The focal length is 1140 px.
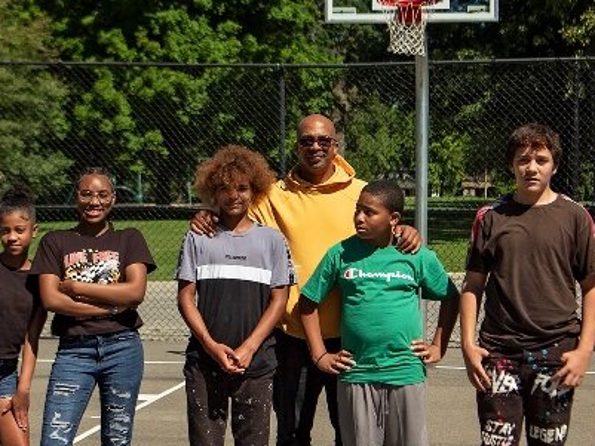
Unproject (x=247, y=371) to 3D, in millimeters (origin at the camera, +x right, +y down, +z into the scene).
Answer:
(-225, 662, 5055)

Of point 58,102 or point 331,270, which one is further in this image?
point 58,102

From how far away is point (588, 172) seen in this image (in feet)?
62.4

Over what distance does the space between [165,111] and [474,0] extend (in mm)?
7744

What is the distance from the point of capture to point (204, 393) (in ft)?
16.7

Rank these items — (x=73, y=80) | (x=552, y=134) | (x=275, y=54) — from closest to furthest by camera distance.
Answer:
(x=552, y=134) < (x=73, y=80) < (x=275, y=54)

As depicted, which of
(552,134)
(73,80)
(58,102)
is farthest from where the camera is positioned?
(73,80)

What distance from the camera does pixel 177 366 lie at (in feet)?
35.8

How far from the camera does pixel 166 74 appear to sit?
30.5m

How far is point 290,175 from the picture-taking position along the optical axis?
5550mm

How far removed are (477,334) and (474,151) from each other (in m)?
12.4

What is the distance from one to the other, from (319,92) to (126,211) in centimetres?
784

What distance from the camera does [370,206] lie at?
5.02 meters

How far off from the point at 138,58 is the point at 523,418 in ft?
98.2

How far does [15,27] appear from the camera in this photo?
24019mm

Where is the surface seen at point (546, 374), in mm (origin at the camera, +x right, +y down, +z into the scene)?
(1067, 649, 4897)

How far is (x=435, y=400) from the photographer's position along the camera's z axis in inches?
362

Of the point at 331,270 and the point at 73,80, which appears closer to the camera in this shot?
the point at 331,270

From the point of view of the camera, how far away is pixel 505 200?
16.7 ft

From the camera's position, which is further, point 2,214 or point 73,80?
point 73,80

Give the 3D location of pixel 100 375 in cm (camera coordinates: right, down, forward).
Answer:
(-89, 69, 511)

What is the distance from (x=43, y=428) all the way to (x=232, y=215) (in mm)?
1274

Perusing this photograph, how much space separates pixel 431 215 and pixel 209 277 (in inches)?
438
